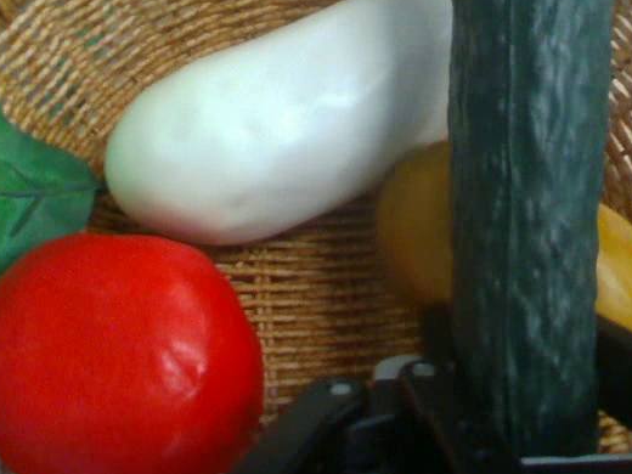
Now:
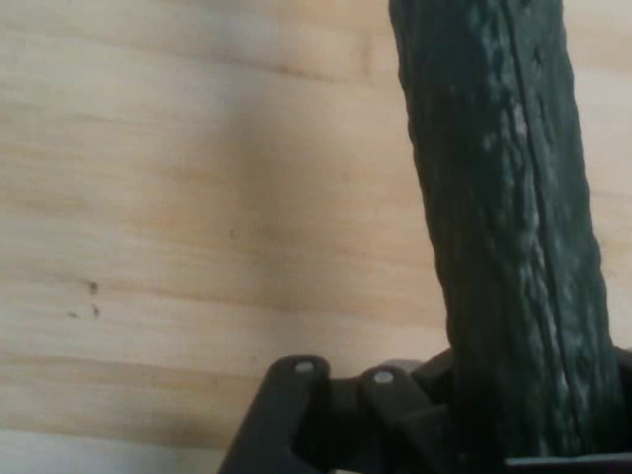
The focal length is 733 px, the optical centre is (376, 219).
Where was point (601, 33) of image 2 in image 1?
out of view
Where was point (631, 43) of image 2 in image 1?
out of view
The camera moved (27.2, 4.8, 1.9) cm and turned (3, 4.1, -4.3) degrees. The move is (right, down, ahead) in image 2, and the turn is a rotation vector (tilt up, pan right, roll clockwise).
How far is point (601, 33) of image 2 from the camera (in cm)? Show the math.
Same point in image 1: out of view, so can't triangulate
Estimated depth: about 28.9 cm
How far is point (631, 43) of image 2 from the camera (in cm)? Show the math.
Same point in image 1: out of view, so can't triangulate
Estimated depth: about 29.0 cm
